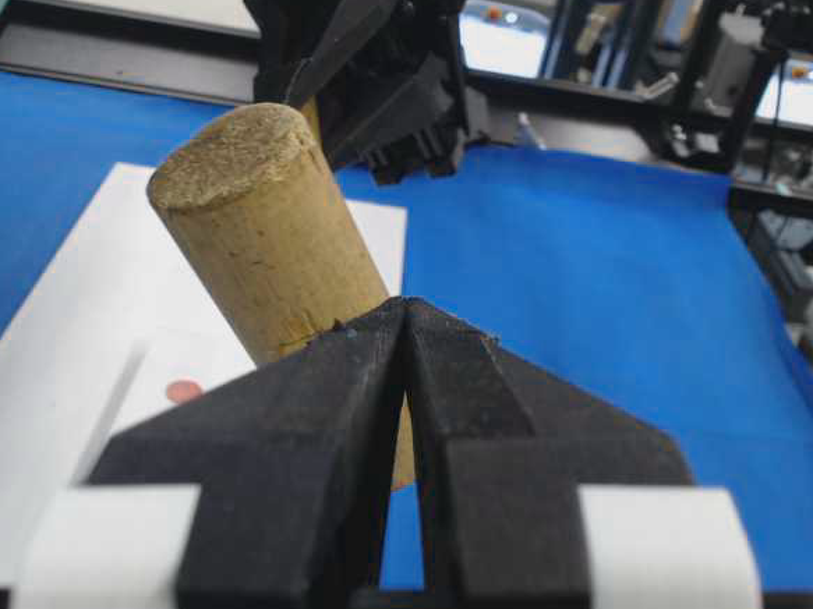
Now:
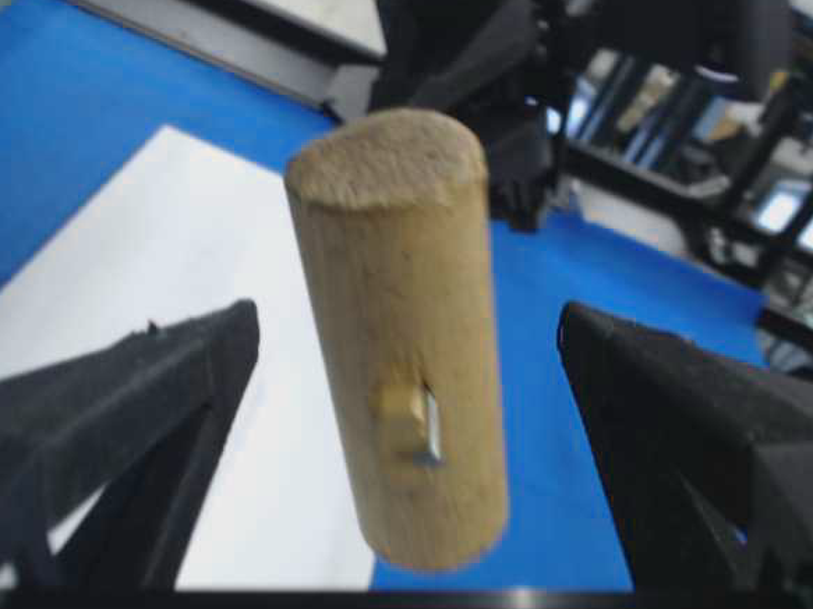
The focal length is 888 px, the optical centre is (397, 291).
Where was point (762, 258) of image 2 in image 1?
[722, 141]
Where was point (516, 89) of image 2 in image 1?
[396, 47]
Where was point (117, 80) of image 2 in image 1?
[64, 131]
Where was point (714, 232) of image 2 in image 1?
[675, 127]
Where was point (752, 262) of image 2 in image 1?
[715, 147]
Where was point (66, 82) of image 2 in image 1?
[15, 146]
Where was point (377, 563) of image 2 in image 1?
hidden
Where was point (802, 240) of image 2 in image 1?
[757, 113]
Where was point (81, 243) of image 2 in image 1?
[59, 289]
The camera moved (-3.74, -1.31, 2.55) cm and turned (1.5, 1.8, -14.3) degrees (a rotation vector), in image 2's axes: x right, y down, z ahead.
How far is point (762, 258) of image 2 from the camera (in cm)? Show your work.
Same point in image 1: (722, 141)
Lens distortion: small
Corrected for the turn = (722, 141) rotated by (-1.5, -1.8, 14.3) degrees = (714, 246)
Disparity in x = 714 - 762 = -48 px
Pixels from centre = 714 - 397 = 317 px
Depth = (focal length · move right - pixels from centre · move ahead) / disparity = (888 · (-3.74) - 317 · 2.55) / (-48) = (-3321.12 - 808.35) / (-48) = -4129.47 / (-48) = 86.0 cm
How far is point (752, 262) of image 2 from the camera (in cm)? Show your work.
Same point in image 1: (715, 147)
Lens distortion: small
Corrected for the turn = (715, 147) rotated by (-1.5, -1.8, 14.3) degrees = (706, 250)
Disparity in x = 706 - 752 = -46 px
Pixels from centre = 706 - 397 = 309 px
Depth = (focal length · move right - pixels from centre · move ahead) / disparity = (888 · (-3.74) - 309 · 2.55) / (-46) = (-3321.12 - 787.95) / (-46) = -4109.07 / (-46) = 89.3 cm
